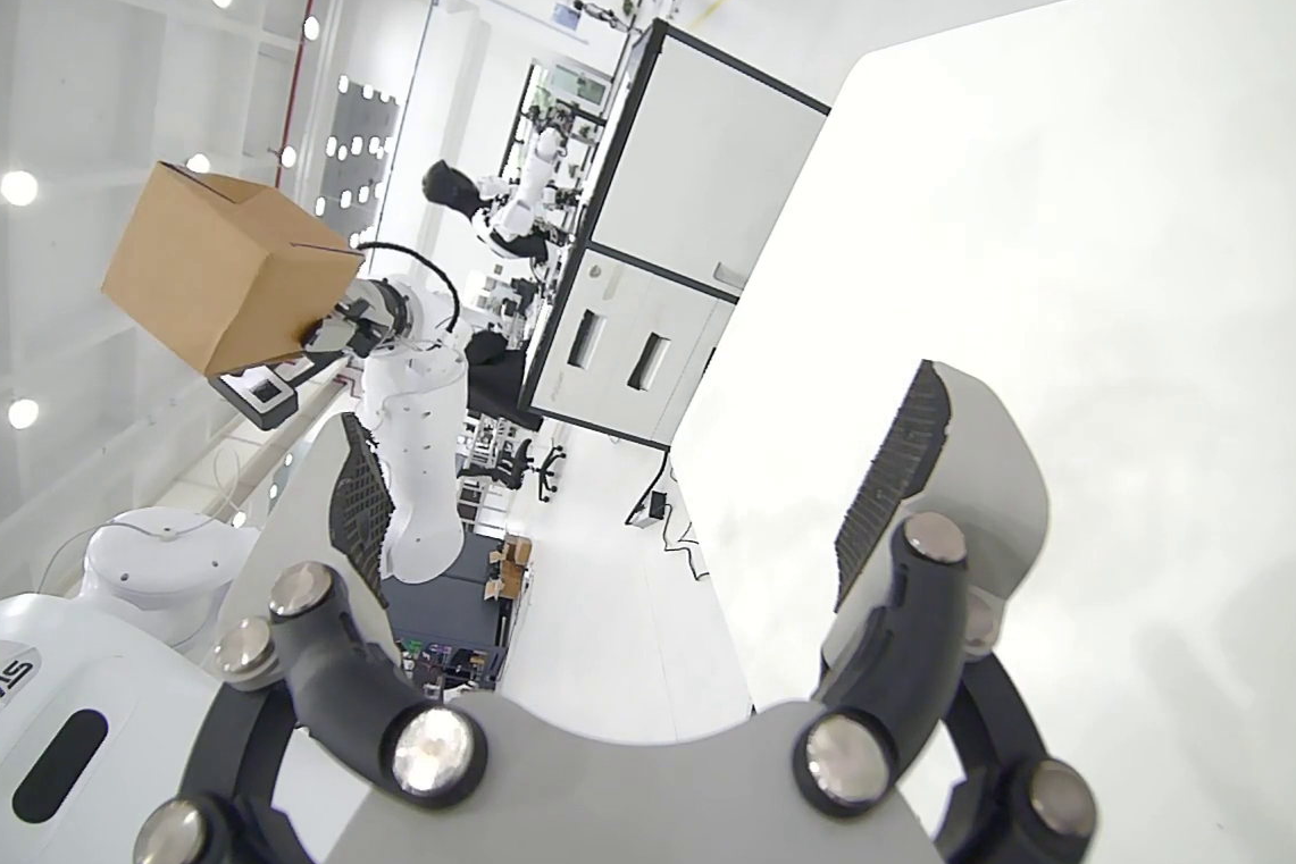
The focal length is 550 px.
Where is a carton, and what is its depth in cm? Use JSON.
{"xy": [226, 276], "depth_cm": 27.4}
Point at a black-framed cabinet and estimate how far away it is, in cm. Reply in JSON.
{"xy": [652, 259], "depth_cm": 102.6}
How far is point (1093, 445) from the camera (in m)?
0.274
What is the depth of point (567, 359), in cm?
110.1
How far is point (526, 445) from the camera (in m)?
4.822
